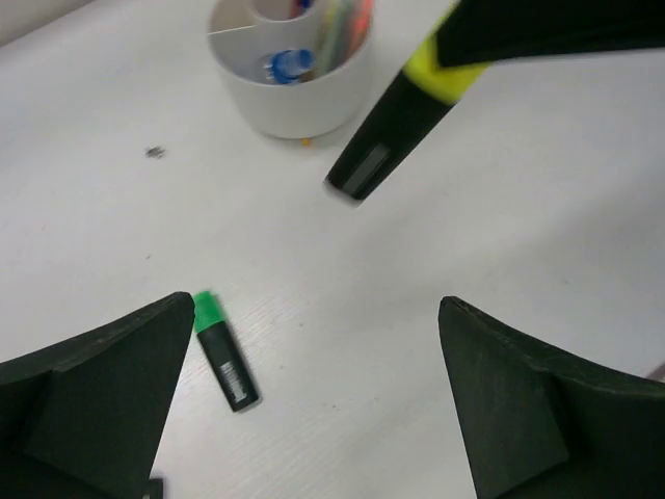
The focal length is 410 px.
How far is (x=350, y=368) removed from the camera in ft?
1.12

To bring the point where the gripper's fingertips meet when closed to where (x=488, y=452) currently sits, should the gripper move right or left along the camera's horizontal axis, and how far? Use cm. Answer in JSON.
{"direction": "right", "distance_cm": 4.6}

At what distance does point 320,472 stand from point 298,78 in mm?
312

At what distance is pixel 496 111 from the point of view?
1.359 ft

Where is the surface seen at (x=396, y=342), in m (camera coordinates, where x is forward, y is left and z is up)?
(0.345, -0.058, -0.073)

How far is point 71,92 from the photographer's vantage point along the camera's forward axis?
46.6 centimetres

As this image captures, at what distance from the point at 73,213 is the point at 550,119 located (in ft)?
1.62

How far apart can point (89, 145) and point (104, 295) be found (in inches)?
6.95

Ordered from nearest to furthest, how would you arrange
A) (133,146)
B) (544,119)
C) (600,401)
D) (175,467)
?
(600,401), (175,467), (544,119), (133,146)

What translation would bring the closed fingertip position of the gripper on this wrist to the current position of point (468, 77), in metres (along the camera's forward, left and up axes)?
(0.011, -0.061, 0.088)

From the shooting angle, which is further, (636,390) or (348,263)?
(348,263)

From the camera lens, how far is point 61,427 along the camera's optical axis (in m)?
0.08

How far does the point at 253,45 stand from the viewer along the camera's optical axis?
0.35 m

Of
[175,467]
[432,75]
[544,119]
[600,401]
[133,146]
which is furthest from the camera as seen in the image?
[133,146]

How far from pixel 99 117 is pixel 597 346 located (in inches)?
21.42

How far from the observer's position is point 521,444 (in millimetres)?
86

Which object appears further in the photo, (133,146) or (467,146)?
(133,146)

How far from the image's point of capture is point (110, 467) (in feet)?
0.31

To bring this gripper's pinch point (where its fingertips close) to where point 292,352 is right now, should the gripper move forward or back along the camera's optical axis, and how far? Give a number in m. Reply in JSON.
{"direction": "forward", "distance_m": 0.199}

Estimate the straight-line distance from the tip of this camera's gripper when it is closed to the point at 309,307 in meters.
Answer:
0.21

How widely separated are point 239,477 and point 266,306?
13.9 cm

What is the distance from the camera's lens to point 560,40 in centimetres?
12.9

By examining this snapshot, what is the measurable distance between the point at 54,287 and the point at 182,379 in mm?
161

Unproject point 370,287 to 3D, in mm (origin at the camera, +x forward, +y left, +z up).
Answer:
(363, -37, -28)

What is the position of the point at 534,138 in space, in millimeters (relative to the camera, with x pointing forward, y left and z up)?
(400, -205, 117)

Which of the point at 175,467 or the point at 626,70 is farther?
the point at 626,70

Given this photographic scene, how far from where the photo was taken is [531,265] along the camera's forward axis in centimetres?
35.8
